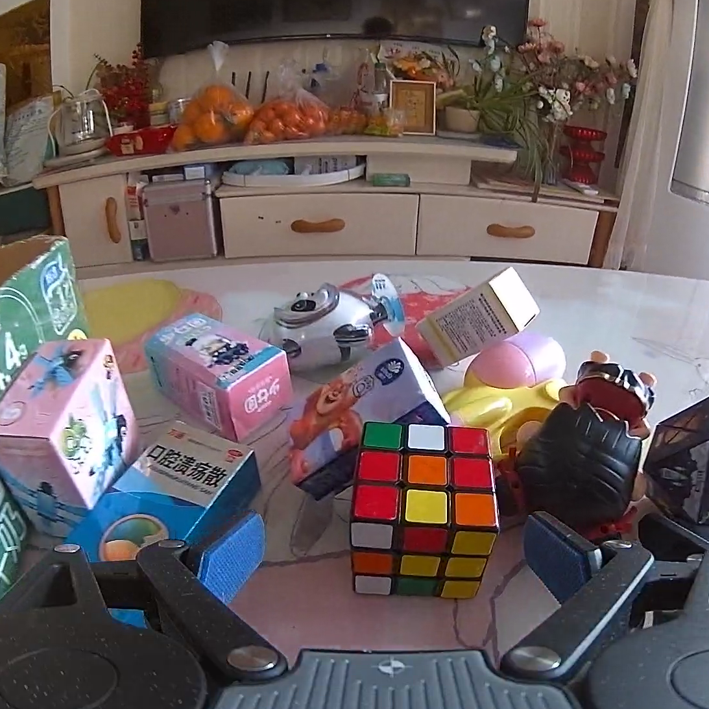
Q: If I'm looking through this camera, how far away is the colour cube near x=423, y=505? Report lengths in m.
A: It's roughly 0.170 metres from the lens.
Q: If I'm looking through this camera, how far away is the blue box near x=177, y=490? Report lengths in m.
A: It's roughly 0.205 metres from the lens.
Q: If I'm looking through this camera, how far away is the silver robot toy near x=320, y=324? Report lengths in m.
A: It's roughly 0.298 metres from the lens.
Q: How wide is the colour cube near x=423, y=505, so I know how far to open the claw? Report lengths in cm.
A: About 5.2 centimetres, judging by the image.
